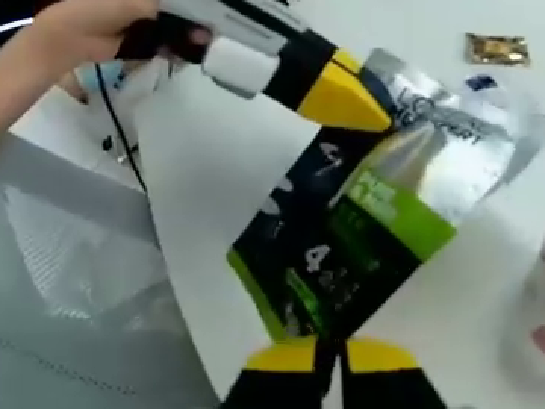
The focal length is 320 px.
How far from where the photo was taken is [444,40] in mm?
249

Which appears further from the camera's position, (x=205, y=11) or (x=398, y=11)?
(x=398, y=11)

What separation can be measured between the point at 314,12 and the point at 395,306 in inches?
17.50

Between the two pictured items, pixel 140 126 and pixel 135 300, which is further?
pixel 140 126

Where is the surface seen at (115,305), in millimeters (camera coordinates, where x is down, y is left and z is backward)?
(81, 131, -229)

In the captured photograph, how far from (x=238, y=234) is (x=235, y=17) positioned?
0.430 feet

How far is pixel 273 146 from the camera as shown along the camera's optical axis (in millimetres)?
249

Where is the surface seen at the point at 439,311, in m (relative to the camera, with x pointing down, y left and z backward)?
(0.050, -0.074, -0.124)

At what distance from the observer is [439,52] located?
239 mm

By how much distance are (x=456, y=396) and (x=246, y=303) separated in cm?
11.9

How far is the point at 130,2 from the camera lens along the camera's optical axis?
0.123 m

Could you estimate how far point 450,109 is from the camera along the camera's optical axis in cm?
12.8

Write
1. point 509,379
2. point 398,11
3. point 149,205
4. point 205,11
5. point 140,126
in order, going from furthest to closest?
point 140,126
point 398,11
point 149,205
point 205,11
point 509,379

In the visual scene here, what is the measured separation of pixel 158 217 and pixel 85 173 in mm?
86

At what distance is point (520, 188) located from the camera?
133mm

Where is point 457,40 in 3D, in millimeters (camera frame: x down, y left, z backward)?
(-162, -173, -240)

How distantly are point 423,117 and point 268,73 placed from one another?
0.075 m

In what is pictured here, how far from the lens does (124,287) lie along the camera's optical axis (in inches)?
9.50

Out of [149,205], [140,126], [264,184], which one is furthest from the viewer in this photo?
[140,126]

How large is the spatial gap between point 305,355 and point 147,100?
0.487 meters

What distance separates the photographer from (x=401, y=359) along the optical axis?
8.4 cm

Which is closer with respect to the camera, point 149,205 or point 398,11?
point 149,205

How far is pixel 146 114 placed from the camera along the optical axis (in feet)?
1.432
